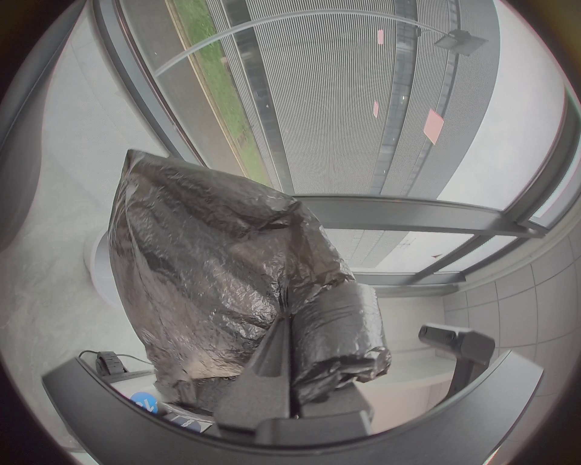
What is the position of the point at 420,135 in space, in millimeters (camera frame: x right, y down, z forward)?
(495, -373, 424)

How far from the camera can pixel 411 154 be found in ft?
1.662

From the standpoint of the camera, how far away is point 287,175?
73.3 cm

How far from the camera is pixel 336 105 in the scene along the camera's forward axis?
420 millimetres

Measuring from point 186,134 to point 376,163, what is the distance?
83.8 centimetres

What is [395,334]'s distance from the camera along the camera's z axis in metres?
1.886

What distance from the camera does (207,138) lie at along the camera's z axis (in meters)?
0.570

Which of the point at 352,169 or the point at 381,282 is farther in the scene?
the point at 381,282

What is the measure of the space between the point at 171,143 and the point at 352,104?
696mm

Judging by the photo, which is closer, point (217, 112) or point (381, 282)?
point (217, 112)

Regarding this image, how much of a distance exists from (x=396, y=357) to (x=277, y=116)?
9.854 ft

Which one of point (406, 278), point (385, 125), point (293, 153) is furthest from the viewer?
point (406, 278)

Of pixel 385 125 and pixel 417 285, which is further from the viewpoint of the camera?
pixel 417 285

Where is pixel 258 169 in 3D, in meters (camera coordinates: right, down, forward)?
(-0.155, -0.308, 0.725)

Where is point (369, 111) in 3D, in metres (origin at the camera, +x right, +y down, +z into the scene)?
(0.265, -0.411, 0.410)

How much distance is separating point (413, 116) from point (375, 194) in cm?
42.3

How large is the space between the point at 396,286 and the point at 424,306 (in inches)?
31.00

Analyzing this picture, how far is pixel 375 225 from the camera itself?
0.712m

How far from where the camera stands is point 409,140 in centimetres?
46.0

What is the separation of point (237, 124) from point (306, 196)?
0.487 metres

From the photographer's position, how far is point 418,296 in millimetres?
2052

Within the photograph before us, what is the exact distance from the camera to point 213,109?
1.496ft

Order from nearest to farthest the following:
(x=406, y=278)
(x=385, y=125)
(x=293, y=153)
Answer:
(x=385, y=125), (x=293, y=153), (x=406, y=278)
